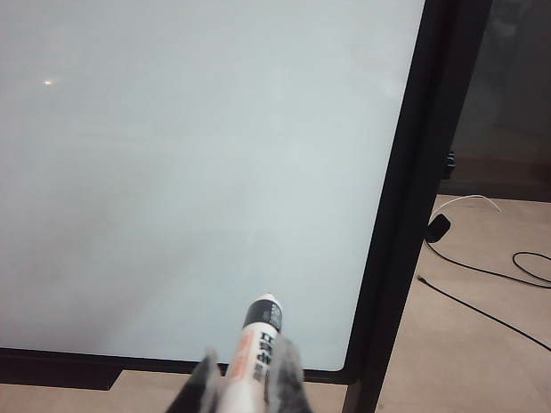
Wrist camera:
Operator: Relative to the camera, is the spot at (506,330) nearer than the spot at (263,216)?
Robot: no
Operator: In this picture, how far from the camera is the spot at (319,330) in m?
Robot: around 0.369 meters
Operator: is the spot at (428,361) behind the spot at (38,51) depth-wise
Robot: yes
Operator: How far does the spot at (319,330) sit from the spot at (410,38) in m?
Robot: around 0.251 meters
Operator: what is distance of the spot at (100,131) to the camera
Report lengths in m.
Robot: around 0.286 meters
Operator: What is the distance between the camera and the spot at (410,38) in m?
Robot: around 0.259 meters
